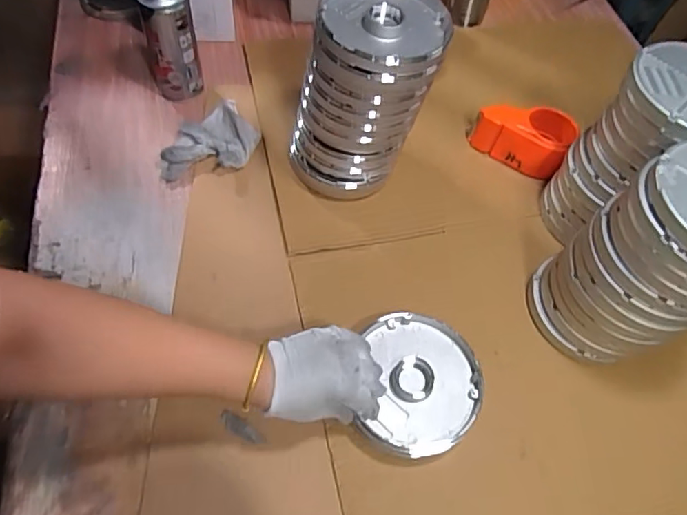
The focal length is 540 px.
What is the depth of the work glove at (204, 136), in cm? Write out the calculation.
Opposite edges: (161, 177), (251, 123)
Real size ≈ 14.0 cm
Apparent size = √((251 - 161)² + (177 - 123)²) = 105 px
Distance = focal length · real size / apparent size = 540 · 14.0 / 105 = 72.0 cm
